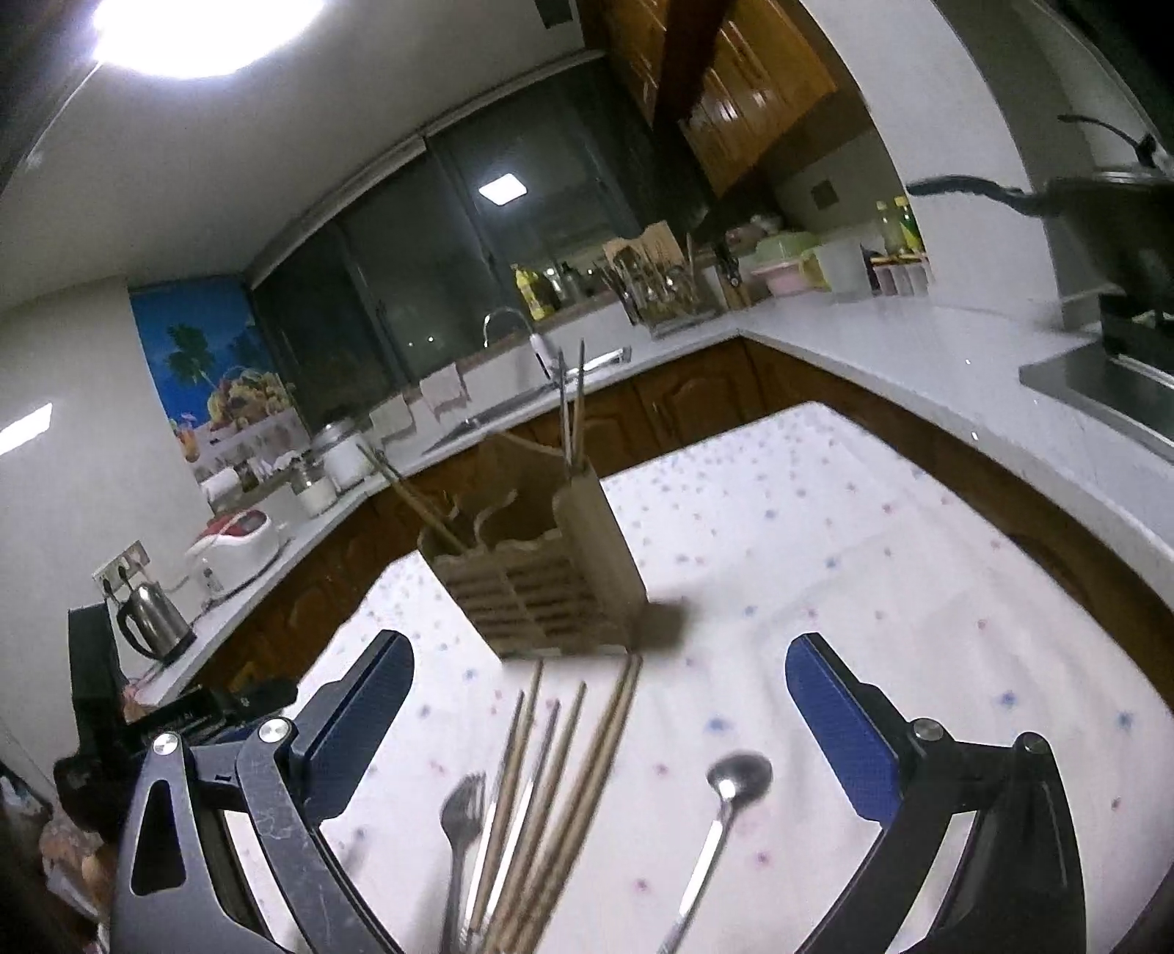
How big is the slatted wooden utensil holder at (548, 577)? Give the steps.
Actual span ~ 18.1 cm
Edges: (480, 450), (570, 652)
Apparent span = sqrt((570 - 480)**2 + (652 - 450)**2) = 221 px
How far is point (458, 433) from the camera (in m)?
1.74
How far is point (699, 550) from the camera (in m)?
0.41
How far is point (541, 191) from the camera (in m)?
1.67
